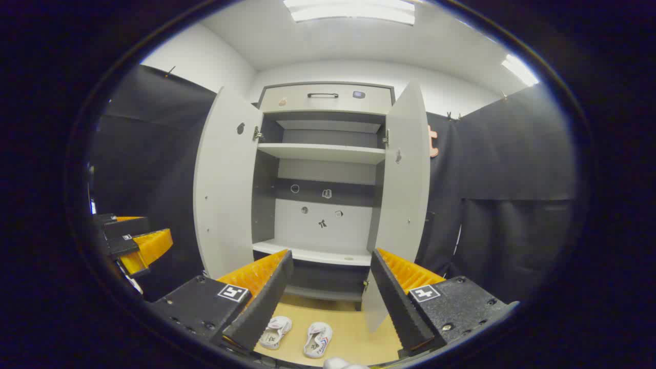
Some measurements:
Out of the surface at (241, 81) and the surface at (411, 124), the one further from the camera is the surface at (241, 81).
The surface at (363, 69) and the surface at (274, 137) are 59 inches apart.
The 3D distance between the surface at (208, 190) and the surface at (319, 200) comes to 21 inches.
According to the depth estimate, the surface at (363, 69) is 51 inches from the camera.
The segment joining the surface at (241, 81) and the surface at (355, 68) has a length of 50 inches.
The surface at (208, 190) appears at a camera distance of 13 inches.
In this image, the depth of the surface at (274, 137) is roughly 27 inches.
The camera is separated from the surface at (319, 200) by 31 inches.
